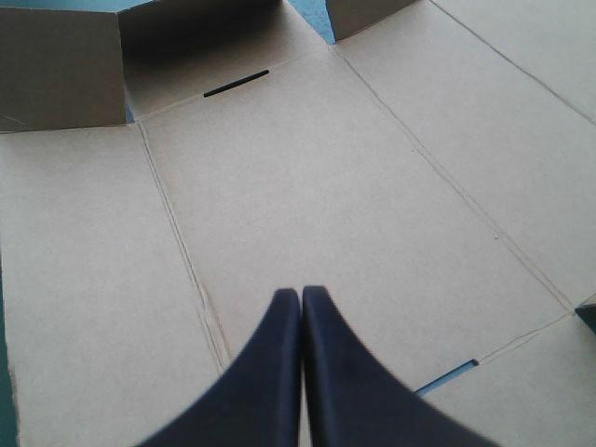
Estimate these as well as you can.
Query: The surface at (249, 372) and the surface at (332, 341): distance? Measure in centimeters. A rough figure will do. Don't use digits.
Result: Two centimetres
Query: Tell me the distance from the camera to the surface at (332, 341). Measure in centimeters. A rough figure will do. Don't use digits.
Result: Nine centimetres
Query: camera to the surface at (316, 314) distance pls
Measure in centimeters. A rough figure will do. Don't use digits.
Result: Ten centimetres
